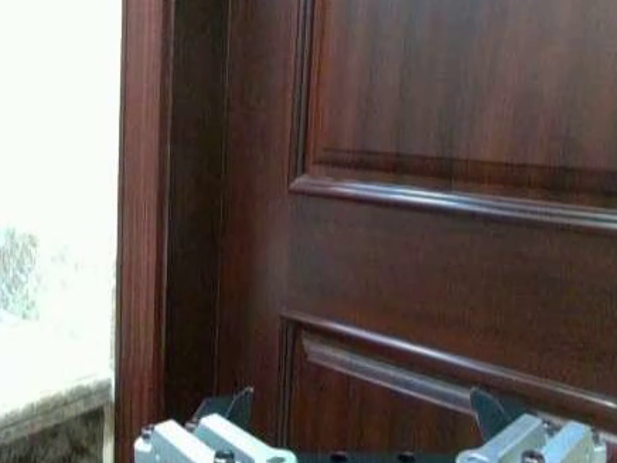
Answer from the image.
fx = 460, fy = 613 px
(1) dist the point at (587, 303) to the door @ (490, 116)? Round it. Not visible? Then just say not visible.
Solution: around 17cm
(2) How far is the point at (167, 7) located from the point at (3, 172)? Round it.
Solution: around 42cm
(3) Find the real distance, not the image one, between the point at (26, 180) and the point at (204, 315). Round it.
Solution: around 35cm
